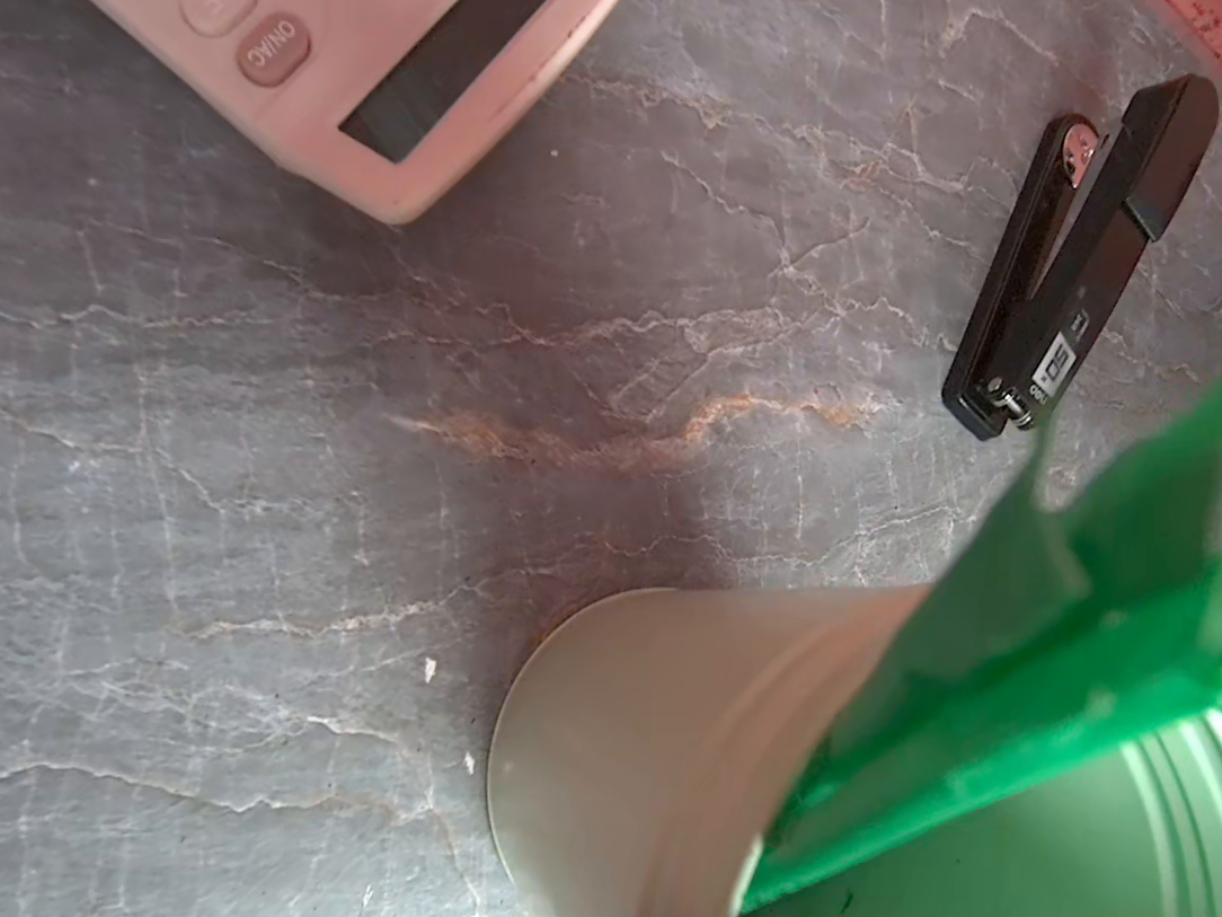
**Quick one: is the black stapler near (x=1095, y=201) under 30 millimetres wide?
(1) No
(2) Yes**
1

